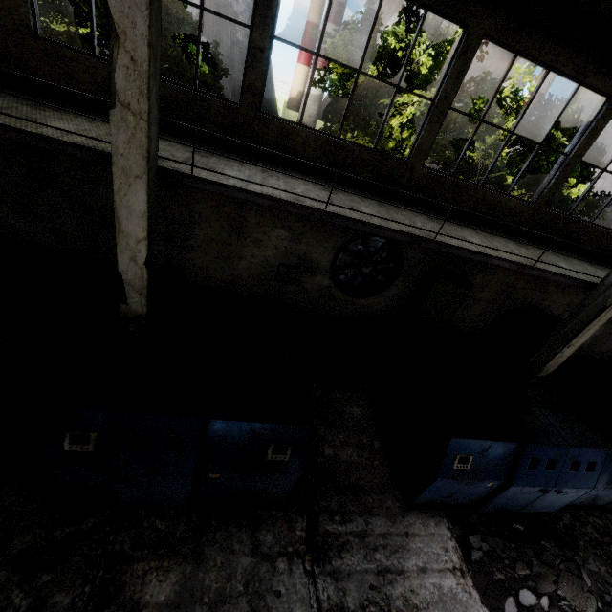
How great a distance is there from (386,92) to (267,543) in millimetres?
14383

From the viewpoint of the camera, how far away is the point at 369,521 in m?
5.36

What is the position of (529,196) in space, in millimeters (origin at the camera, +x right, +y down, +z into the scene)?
(13009, -6379, 17828)

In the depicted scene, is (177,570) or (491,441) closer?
(177,570)

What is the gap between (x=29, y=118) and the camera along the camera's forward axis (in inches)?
188

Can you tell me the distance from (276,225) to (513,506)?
8.14m

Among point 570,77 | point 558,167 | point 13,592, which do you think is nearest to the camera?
point 13,592

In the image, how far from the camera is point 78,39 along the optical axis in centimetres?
989

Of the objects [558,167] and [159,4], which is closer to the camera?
[159,4]

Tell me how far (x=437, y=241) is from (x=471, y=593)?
19.7ft

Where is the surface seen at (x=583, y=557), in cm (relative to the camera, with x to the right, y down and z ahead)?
(544, 492, 599)

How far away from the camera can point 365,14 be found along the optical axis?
1256cm

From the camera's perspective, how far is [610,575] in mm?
5855

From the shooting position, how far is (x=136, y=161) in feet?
13.9

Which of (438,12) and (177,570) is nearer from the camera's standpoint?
(177,570)

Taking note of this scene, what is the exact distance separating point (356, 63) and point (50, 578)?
1598 centimetres

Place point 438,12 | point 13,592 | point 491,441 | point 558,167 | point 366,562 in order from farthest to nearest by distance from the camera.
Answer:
1. point 558,167
2. point 438,12
3. point 491,441
4. point 366,562
5. point 13,592

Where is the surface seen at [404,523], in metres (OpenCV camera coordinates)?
(1.76, 3.91, 5.50)

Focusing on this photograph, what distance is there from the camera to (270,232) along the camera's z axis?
820cm

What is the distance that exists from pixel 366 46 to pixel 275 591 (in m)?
9.55

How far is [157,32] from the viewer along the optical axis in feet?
12.2

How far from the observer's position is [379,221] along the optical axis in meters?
5.91

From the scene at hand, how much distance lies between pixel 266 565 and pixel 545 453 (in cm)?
518
